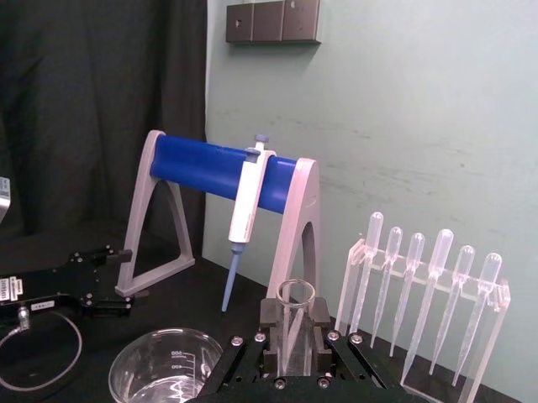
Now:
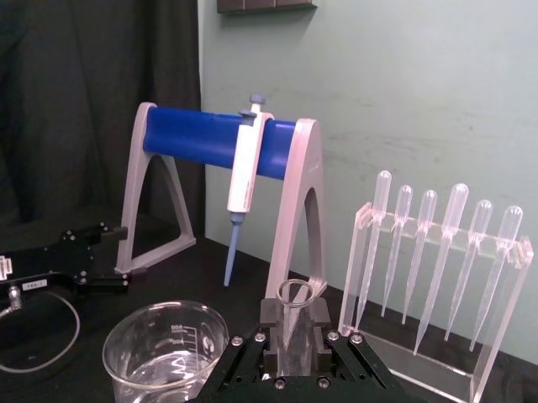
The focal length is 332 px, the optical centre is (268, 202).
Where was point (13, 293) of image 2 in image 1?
[23, 313]
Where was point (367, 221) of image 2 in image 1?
[360, 257]
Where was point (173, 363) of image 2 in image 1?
[171, 388]
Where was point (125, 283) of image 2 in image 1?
[128, 306]
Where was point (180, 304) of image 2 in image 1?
[181, 331]
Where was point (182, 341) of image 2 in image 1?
[181, 366]
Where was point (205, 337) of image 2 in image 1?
[203, 363]
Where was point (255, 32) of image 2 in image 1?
[261, 62]
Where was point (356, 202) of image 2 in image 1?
[352, 229]
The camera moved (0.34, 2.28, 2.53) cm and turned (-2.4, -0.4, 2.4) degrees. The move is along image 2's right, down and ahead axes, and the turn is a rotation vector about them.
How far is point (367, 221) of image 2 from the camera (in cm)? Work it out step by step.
Same point in image 1: (360, 257)
Lens distortion: small
With the camera's turn undone = (360, 257) rotated by (2.4, 0.4, -2.4) degrees = (364, 239)
Parallax in y = 239 - 221 = 18 px
Pixels from centre = 239 - 202 = 37 px
Depth = (focal length · move down - pixels from centre · move ahead) / parallax = (332 · 2.28 - 37 · 2.53) / 18 = (756.96 - 93.61) / 18 = 663.35 / 18 = 36.9 cm
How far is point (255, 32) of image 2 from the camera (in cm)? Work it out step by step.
Same point in image 1: (261, 62)
Lens distortion: small
With the camera's turn undone = (261, 62) rotated by (2.4, 0.4, -2.4) degrees = (257, 46)
Parallax in y = 46 - 32 = 14 px
Pixels from centre = 46 - 202 = -156 px
Depth = (focal length · move down - pixels from centre · move ahead) / parallax = (332 · 2.28 - (-156) · 2.53) / 14 = (756.96 - (-394.68)) / 14 = 1151.64 / 14 = 82.3 cm
